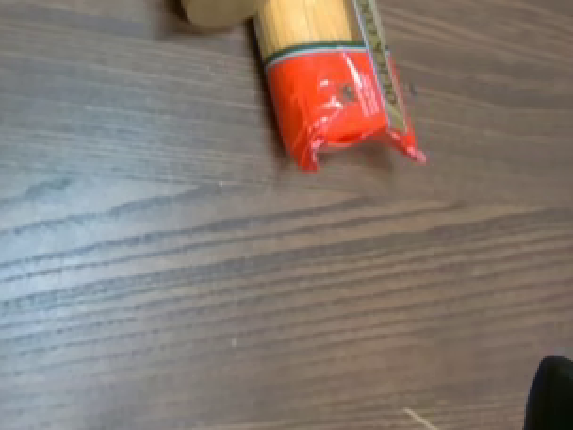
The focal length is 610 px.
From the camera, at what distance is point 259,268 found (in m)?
0.333

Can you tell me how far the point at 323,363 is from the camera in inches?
13.43

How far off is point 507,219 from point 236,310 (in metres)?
0.211

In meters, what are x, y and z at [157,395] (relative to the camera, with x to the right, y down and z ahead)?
(-0.062, 0.086, 0.292)

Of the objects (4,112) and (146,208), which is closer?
(4,112)

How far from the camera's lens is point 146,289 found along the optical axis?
29.8 centimetres

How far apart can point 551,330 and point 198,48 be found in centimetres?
29.2

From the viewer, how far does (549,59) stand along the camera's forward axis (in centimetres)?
49.5

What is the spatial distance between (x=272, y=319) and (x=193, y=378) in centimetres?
5.3

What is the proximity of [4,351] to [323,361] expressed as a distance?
0.165m

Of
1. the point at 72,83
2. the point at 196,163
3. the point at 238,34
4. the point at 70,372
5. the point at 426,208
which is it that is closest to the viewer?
the point at 70,372

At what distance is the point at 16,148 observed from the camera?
0.278 metres

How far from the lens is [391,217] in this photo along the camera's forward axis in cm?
38.5

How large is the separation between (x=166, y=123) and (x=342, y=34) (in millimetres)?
112

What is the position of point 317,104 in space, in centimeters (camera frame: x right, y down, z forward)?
(1.6, -6.0, 33.4)

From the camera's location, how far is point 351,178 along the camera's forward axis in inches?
14.81

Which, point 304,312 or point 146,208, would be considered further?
point 304,312

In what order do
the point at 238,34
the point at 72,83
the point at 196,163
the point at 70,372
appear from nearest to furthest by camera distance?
the point at 70,372 < the point at 72,83 < the point at 196,163 < the point at 238,34

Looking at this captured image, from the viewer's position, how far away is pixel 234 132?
0.341m

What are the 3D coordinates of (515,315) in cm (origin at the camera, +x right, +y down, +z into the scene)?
(14.3, 6.3, 41.9)

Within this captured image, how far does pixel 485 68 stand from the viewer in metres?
0.456

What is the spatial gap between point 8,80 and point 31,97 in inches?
0.54
